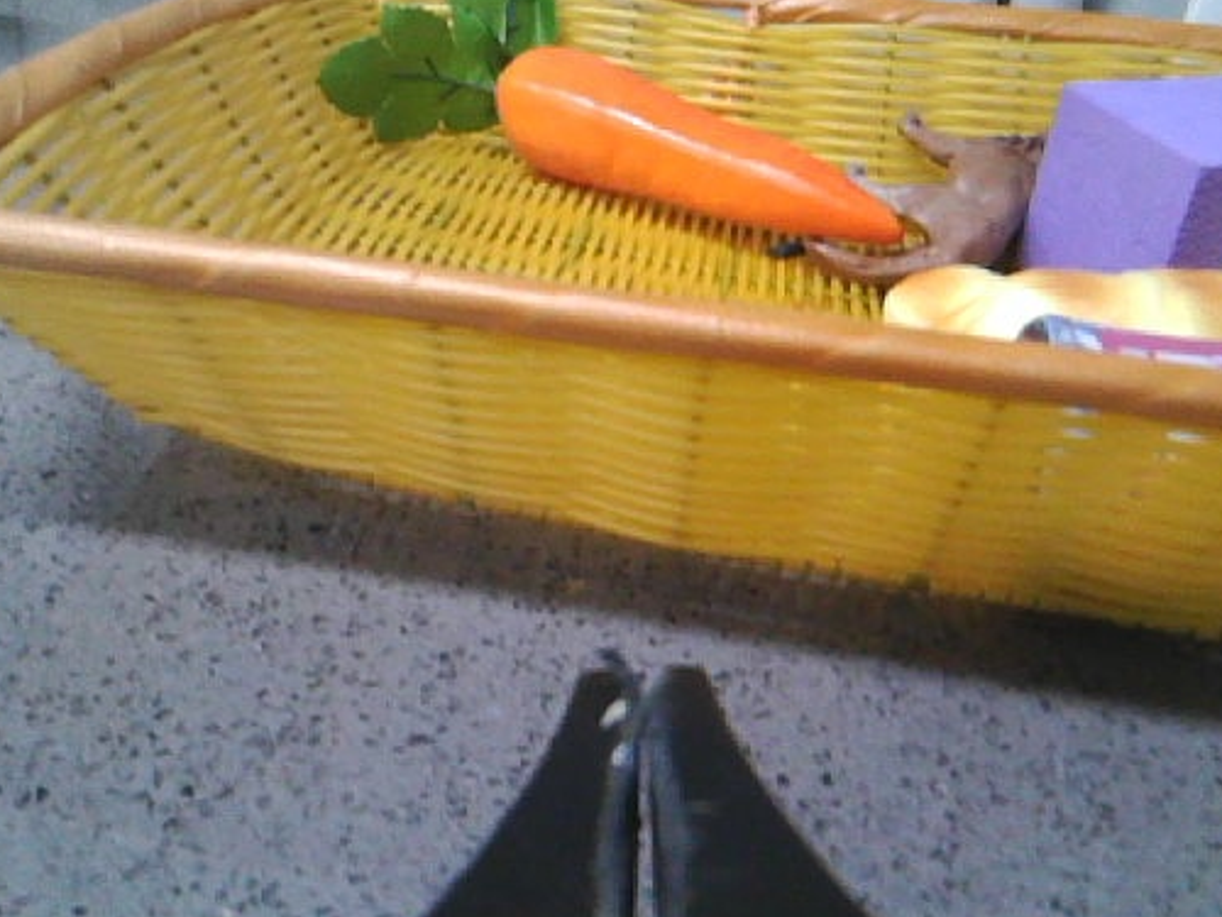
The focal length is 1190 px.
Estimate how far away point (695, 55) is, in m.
0.423
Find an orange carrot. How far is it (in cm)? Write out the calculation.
Location: (587, 121)
Edge pixels: (497, 93), (882, 203)
Apparent span = sqrt((882 - 497)^2 + (203 - 93)^2) = 400 px
Physical span: about 13.2 cm
Distance = focal length * physical span / apparent span = 1190 * 13.2 / 400 = 39.3 cm
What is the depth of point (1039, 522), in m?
0.205
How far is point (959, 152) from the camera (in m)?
0.383
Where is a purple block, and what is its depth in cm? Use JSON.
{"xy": [1201, 172], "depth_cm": 29.8}
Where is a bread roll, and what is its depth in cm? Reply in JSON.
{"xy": [966, 299], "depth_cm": 29.2}
